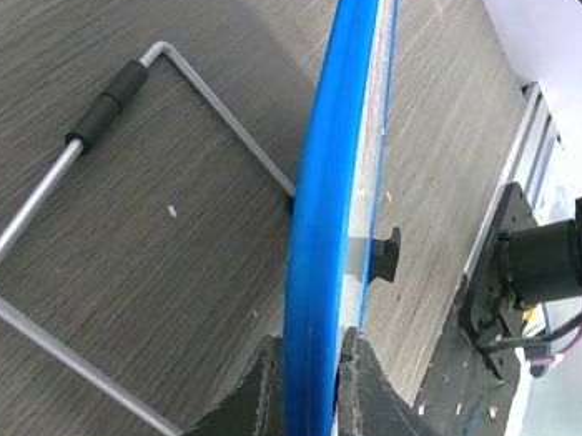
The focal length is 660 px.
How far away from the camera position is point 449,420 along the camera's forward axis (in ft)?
1.365

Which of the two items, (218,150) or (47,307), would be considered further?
(218,150)

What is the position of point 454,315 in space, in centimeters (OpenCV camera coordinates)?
(11.7, 7.0, 45.9)

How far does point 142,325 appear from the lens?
0.251 metres

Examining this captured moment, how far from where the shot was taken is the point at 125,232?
0.844 ft

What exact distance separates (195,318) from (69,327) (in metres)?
0.058

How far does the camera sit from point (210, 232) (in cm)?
29.3

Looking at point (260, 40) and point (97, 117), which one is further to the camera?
point (260, 40)

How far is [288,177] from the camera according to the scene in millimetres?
349

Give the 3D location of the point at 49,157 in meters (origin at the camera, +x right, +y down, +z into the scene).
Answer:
(-0.087, -0.021, 0.241)

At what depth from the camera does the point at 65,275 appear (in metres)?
0.233

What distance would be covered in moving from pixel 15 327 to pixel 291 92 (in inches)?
8.31

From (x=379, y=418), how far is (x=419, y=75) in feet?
1.485

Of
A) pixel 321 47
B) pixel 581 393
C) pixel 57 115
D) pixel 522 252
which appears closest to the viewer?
pixel 57 115

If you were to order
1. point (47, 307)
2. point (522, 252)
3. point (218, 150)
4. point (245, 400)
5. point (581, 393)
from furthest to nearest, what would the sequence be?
point (581, 393), point (522, 252), point (218, 150), point (47, 307), point (245, 400)

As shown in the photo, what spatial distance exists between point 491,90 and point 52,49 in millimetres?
488

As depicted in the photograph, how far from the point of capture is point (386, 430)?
0.087 meters

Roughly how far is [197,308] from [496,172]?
1.327 feet

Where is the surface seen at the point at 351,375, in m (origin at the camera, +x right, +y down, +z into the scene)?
(0.011, 0.027, 0.112)

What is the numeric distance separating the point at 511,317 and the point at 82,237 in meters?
0.378

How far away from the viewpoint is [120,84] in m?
0.270

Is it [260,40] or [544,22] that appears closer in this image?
[260,40]

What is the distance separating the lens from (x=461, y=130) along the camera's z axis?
1.826 feet
